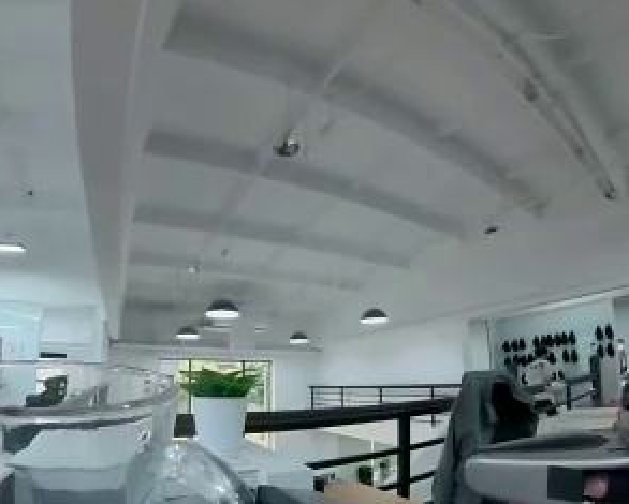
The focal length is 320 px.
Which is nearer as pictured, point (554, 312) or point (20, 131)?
point (20, 131)

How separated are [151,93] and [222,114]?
754mm

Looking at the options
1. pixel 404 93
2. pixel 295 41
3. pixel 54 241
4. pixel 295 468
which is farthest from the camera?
pixel 54 241

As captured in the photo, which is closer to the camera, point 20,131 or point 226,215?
point 20,131

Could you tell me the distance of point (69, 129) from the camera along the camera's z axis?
2968 mm

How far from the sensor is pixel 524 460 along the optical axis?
0.494 feet

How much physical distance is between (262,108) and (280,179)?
114.3cm

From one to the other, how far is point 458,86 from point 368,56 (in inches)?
39.40

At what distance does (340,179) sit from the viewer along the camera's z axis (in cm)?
458.1

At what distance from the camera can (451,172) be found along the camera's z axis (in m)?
4.557

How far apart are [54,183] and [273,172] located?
9.633 ft

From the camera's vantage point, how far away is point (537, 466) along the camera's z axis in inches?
5.56

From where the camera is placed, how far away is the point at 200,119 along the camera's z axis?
3299mm

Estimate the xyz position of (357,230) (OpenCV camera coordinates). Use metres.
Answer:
(0.735, -0.375, 5.741)

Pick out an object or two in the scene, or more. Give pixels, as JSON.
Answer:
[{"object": "glass handle", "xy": [209, 492]}]

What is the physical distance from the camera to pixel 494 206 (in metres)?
5.382

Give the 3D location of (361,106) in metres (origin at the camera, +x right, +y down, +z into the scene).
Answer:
(0.495, -1.480, 3.339)

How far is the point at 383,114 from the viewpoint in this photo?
137.09 inches
